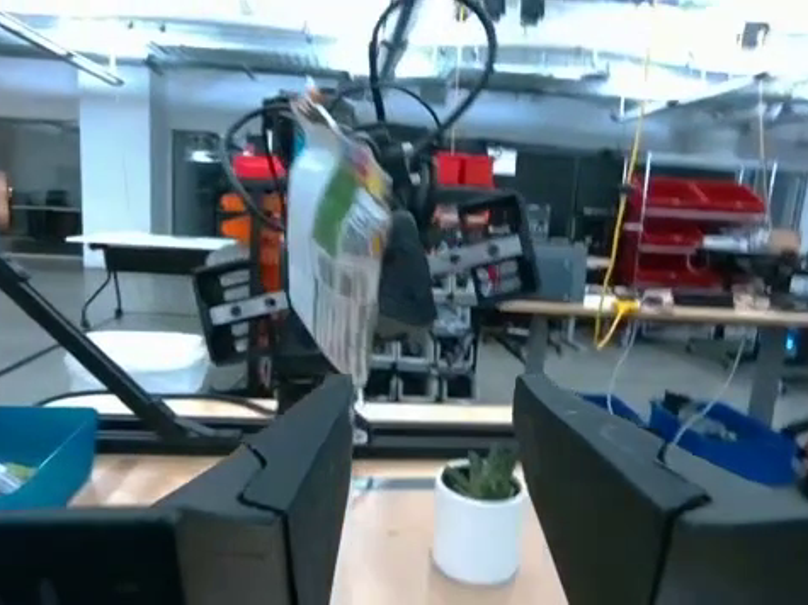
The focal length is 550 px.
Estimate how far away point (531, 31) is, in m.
4.378
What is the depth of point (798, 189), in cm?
455.5
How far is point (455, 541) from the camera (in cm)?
44.1
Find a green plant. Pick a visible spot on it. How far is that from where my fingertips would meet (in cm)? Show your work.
Where the fingertips would meet: pixel (436, 398), depth ≈ 10.9 cm
Green plant: pixel (483, 478), depth ≈ 45.5 cm
Forward = object depth − fingertip depth = 45.5 − 10.9 = 34.6 cm
Right of the fingertips ≈ 7.3 cm
Down from the fingertips ≈ 12.5 cm
Distance = √(forward² + right² + down²) = √(34.6² + 7.3² + 12.5²) = 37.5 cm
